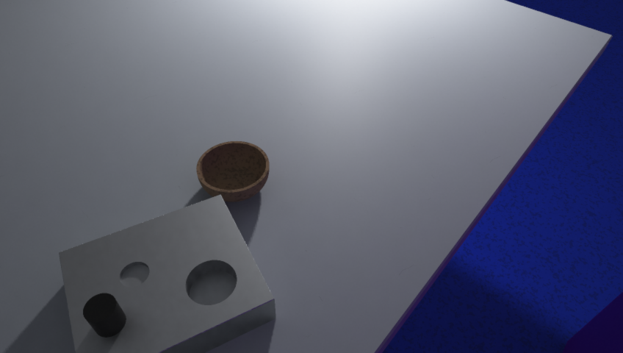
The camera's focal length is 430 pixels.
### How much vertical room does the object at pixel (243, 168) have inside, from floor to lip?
2.7 cm.

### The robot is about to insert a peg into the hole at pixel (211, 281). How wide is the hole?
4.1 cm.

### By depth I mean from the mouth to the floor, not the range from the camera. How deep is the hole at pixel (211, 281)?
1.7 cm.

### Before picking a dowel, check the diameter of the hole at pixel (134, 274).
2.4 cm.

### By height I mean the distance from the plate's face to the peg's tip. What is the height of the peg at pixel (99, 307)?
2.5 cm.

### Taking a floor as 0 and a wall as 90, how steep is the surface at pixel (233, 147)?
85°.

